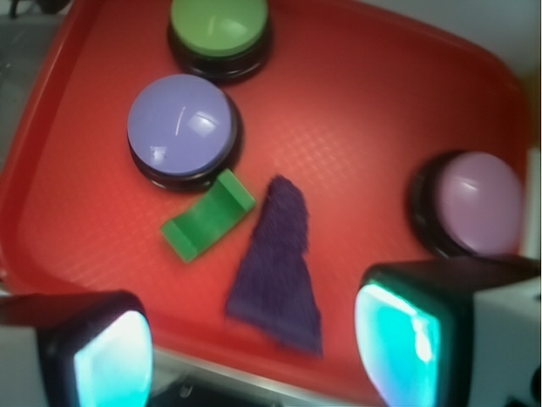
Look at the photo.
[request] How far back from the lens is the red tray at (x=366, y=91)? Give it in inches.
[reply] Around 9.0 inches.
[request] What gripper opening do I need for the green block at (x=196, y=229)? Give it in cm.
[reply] 3.0 centimetres wide.
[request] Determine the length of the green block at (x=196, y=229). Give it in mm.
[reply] It's about 60 millimetres long.
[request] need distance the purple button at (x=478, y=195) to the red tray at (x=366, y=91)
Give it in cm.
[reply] Around 11.7 centimetres, point to point.
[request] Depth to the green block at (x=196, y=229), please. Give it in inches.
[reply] Depth: 7.6 inches.
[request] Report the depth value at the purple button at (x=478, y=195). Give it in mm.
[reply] Roughly 185 millimetres.
